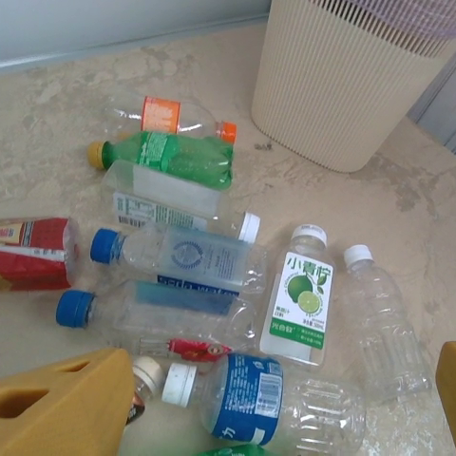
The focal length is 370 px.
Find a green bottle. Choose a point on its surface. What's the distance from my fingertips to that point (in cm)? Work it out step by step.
Where the fingertips would meet: pixel (281, 360), depth ≈ 9.4 cm
Green bottle: pixel (200, 161), depth ≈ 40.9 cm
Forward = object depth - fingertip depth = 40.9 - 9.4 = 31.5 cm
Right of the fingertips ≈ -8.6 cm
Down from the fingertips ≈ -10.6 cm
Distance = √(forward² + right² + down²) = √(31.5² + (-8.6)² + (-10.6)²) = 34.3 cm
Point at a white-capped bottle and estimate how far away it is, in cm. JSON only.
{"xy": [294, 334], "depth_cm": 33.9}
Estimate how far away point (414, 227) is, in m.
0.528
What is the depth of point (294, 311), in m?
0.353
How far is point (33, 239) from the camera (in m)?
0.301
